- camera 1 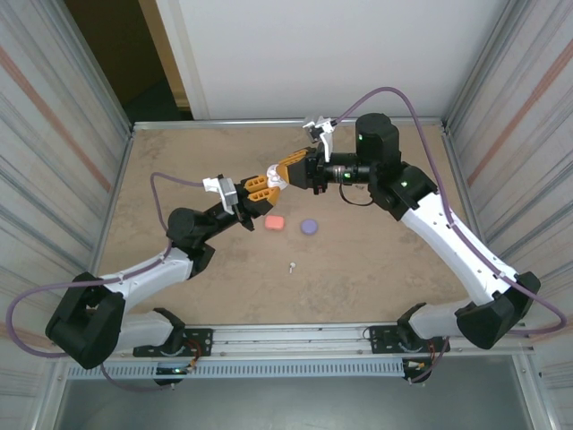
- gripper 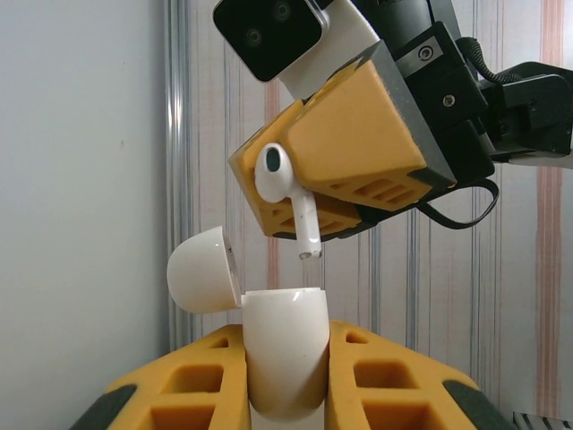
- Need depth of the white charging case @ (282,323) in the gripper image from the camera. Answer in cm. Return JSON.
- {"answer_cm": 7.6}
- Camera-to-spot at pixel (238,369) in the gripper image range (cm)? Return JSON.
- {"answer_cm": 7.1}
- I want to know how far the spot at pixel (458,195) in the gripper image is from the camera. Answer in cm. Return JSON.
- {"answer_cm": 66.0}
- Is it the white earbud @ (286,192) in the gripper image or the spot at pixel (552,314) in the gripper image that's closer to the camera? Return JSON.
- {"answer": "white earbud @ (286,192) in the gripper image"}
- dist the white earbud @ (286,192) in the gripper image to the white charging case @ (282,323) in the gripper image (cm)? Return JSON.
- {"answer_cm": 3.5}
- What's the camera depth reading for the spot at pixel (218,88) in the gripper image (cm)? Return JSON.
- {"answer_cm": 83.4}
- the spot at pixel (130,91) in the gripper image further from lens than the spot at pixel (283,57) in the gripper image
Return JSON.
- {"answer": true}
